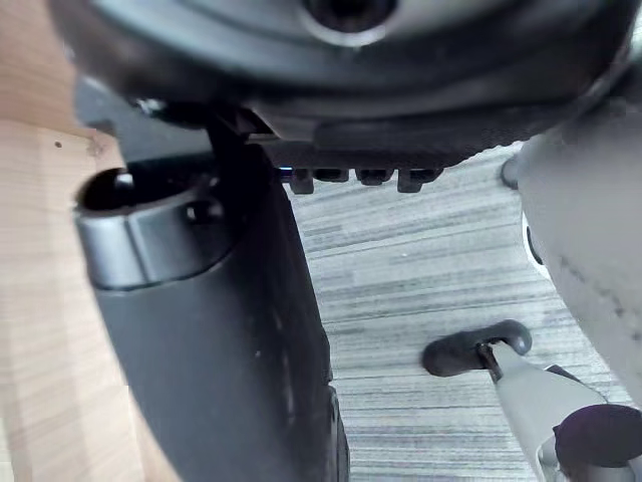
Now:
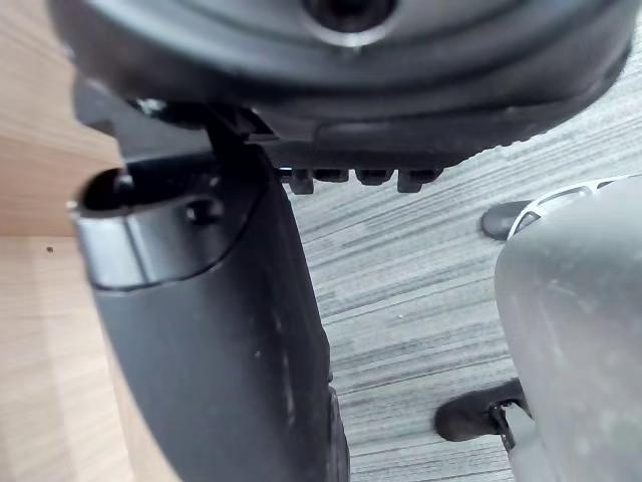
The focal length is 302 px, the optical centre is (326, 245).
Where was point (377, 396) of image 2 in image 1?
[370, 327]
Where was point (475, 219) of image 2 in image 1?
[496, 166]
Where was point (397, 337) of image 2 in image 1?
[398, 275]
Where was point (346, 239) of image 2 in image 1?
hidden
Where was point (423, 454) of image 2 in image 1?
[407, 384]
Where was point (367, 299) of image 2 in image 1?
[373, 236]
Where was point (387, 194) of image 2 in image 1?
hidden
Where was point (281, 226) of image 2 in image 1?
on the gripper
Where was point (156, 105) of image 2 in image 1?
on the gripper
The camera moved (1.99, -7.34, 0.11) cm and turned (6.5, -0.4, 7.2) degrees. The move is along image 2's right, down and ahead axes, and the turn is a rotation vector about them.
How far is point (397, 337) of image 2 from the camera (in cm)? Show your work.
Match in image 1: (398, 275)
Lens distortion: small
With the camera's turn undone = (398, 275) rotated by (-6.5, 0.4, -7.2) degrees = (407, 300)
Disparity in y = 300 - 337 = -37 px
Pixels from centre = 300 - 245 = 55 px
Depth = (focal length * move down - pixels from centre * move ahead) / disparity = (302 * (-7.34) - 55 * 0.11) / (-37) = (-2216.68 - 6.05) / (-37) = -2222.73 / (-37) = 60.1 cm
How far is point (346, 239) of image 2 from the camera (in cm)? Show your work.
Match in image 1: hidden, so can't triangulate
Depth by eye ~ 65.4 cm
